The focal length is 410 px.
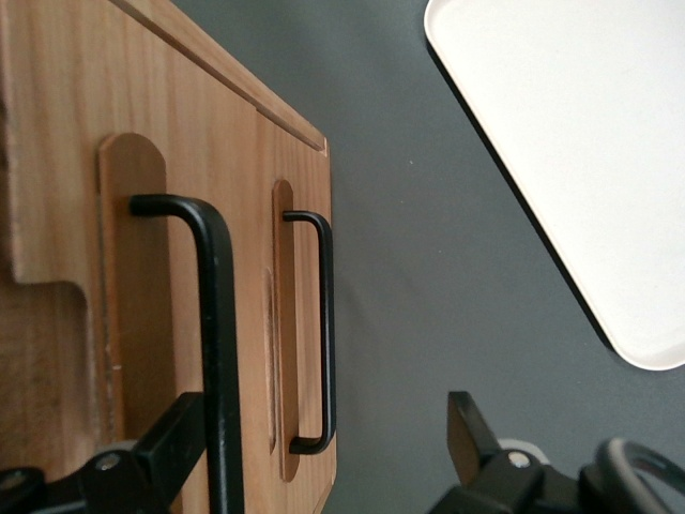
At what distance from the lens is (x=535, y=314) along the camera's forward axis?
0.370m

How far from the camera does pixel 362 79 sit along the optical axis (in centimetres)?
39.3

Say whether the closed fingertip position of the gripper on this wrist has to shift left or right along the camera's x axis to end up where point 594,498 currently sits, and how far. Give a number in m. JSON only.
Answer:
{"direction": "right", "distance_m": 0.061}

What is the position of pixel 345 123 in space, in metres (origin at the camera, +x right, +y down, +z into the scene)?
(-0.002, -0.130, 0.400)

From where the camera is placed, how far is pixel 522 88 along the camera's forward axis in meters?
0.359

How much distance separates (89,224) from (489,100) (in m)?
0.343

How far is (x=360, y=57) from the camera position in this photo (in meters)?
0.392

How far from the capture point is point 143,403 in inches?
5.44

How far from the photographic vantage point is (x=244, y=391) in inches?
8.82

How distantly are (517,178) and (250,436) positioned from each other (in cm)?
29.8

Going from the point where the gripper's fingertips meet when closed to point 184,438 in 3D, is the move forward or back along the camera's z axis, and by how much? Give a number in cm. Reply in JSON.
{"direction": "back", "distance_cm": 2.9}

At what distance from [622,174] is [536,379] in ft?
0.635

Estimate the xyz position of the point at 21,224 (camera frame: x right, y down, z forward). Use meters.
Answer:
(-0.082, -0.008, 0.103)

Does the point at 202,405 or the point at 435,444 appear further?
the point at 435,444

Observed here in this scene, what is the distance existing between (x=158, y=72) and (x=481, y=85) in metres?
0.297

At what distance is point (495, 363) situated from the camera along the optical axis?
1.250ft

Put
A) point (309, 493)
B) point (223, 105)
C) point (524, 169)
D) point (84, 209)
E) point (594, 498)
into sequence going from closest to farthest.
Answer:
point (594, 498), point (84, 209), point (223, 105), point (309, 493), point (524, 169)

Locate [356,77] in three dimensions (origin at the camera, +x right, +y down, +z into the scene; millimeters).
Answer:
(9, -172, 394)

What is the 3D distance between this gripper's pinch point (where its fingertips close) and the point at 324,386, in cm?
13.1

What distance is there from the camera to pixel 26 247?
0.341 ft

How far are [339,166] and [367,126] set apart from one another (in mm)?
46

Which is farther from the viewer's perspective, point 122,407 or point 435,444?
point 435,444

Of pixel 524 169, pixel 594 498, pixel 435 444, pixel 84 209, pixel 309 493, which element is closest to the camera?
pixel 594 498

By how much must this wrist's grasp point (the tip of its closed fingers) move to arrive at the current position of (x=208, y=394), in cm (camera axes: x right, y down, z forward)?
(-3.5, -1.0, -2.5)

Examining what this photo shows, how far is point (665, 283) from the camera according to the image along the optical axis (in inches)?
13.50

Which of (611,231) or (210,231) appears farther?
(611,231)

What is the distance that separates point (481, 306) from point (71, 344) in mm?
332
